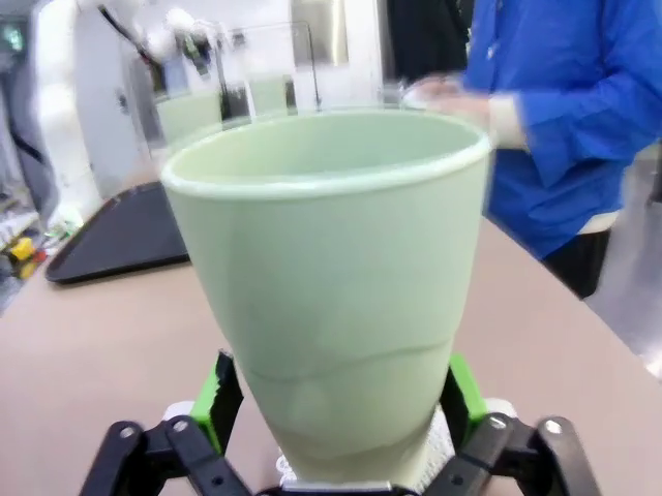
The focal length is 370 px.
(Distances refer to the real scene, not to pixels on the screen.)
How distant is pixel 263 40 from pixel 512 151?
3902 millimetres

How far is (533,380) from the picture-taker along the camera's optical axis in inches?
8.08

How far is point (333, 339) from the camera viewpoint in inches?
3.02

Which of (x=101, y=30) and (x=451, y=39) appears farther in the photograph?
(x=101, y=30)

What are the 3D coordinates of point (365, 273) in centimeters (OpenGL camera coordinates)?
(0.6, -0.2, -6.7)

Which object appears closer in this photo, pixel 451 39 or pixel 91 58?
pixel 451 39

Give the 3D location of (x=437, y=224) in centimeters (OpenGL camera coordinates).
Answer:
(1.9, 0.7, -6.7)

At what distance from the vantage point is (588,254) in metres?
0.504

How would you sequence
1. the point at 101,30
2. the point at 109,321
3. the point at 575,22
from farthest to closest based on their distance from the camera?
the point at 101,30 > the point at 575,22 > the point at 109,321

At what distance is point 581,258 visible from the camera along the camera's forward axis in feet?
1.671

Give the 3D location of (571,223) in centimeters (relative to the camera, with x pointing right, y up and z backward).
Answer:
(34.8, 5.5, -47.4)

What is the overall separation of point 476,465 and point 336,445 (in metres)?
0.046

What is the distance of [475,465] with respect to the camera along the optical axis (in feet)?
0.243

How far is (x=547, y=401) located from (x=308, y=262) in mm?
201

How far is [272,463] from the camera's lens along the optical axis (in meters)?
0.179

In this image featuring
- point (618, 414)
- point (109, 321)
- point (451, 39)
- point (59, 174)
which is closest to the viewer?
point (618, 414)

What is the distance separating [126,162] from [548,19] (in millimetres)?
4412

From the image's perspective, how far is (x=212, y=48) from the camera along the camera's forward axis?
3.156 feet

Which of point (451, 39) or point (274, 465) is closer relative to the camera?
point (274, 465)

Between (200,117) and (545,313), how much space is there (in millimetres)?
435

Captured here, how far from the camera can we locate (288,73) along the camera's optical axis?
3763mm

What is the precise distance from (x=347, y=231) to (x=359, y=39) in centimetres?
443.7

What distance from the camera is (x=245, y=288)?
7.2 cm
